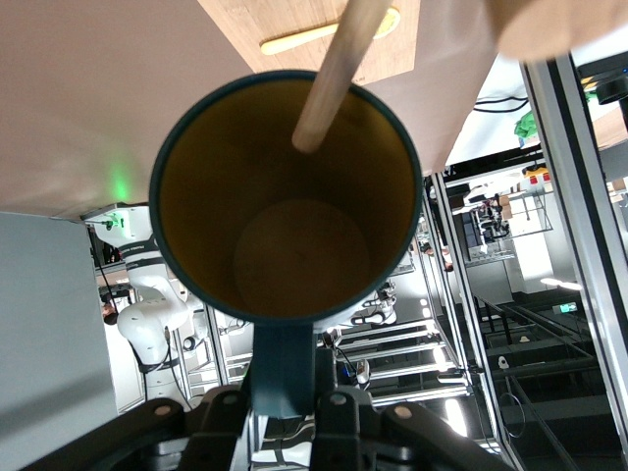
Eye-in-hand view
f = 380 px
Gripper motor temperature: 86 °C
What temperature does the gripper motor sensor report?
It reports 86 °C.
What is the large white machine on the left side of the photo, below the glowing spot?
It is a white robot arm.
The surface at <348, 129> vs the surface at <350, 174>: is the first one nearer the camera?
yes
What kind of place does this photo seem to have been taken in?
It looks like a robotics lab or workshop, with robot arms and metal frames.
Would the spot located at <338, 74> be more than 9 inches from the camera in this shot?
no
At what distance from the camera does the surface at <158, 283> appear? In inches, please. Leave out the unit.
45.3
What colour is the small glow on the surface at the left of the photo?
Bright green
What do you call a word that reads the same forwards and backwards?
A palindrome
